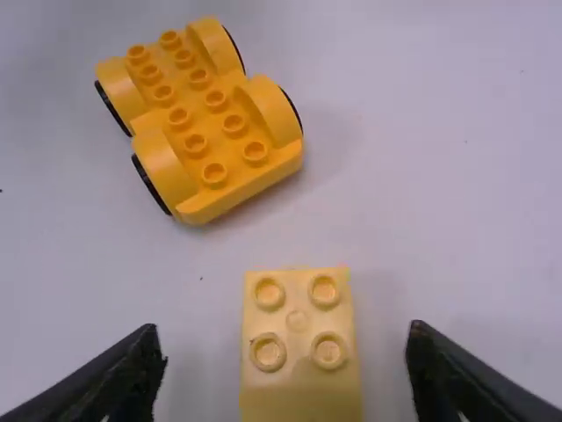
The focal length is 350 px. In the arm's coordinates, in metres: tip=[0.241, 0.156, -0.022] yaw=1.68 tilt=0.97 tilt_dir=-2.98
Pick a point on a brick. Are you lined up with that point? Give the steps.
Brick: pixel (300, 344)
Where the gripper would land, going straight down: (284, 341)
Error right in the picture ≈ 0.005 m
Error up in the picture ≈ -0.001 m
Picture right, in the arm's axes = (cos(yaw), sin(yaw)) = (cos(1.68), sin(1.68)) = (-0.109, 0.994)
Picture up, in the arm's axes = (-sin(yaw), cos(yaw)) = (-0.994, -0.109)
Move = error right × picture right + error up × picture up = 0.005 × (-0.109, 0.994) + (-0.001) × (-0.994, -0.109) = (0.000, 0.005) m
New position = tip + move = (0.241, 0.156) + (0.000, 0.005) = (0.241, 0.161) m
Distance to move = √(0.000² + 0.005²) = 0.005 m
Lined up (within 0.02 m)? 0.005 < 0.02, so yes
